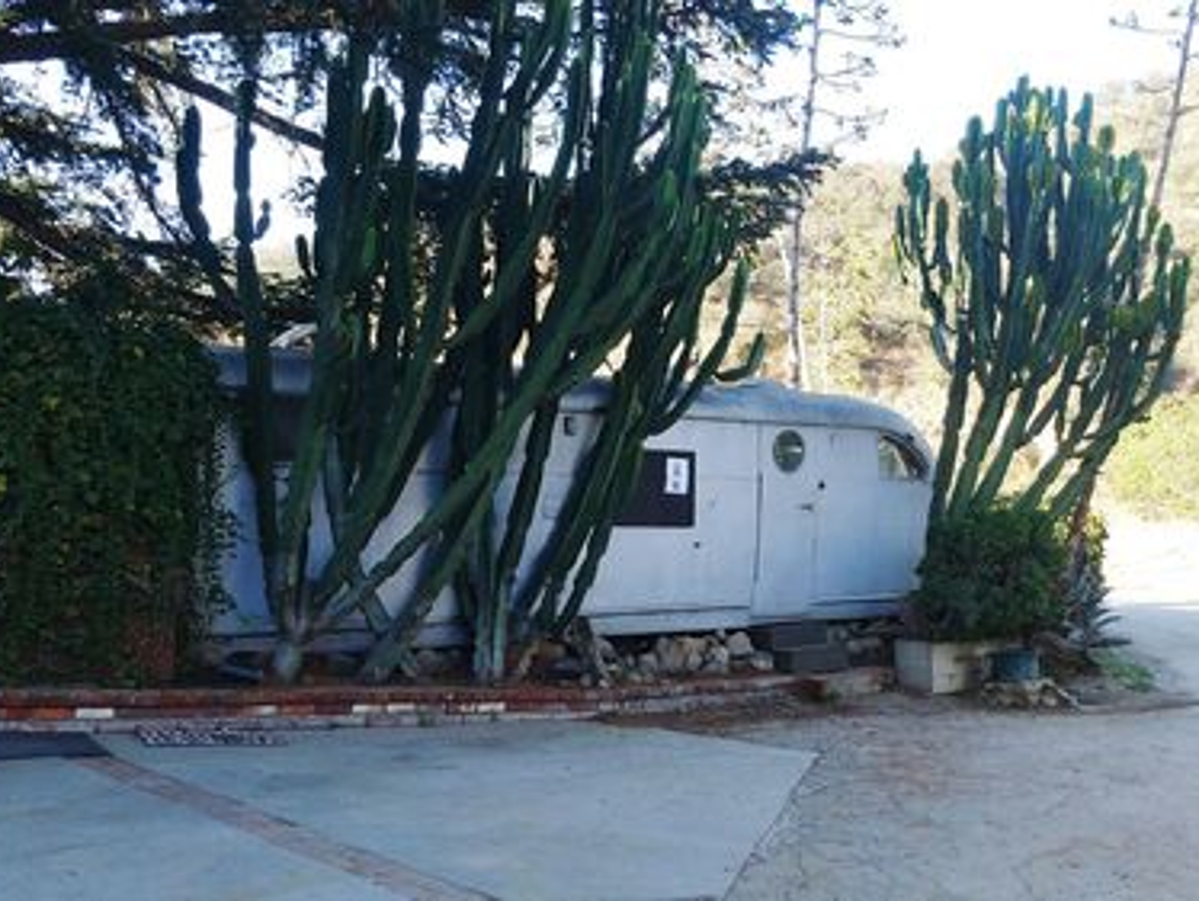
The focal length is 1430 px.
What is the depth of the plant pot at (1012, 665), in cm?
1158.6
